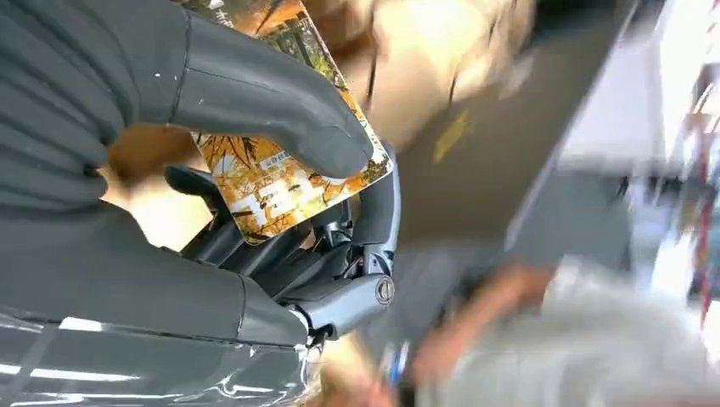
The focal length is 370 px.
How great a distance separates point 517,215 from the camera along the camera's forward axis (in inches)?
7.79

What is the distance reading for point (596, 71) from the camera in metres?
0.276
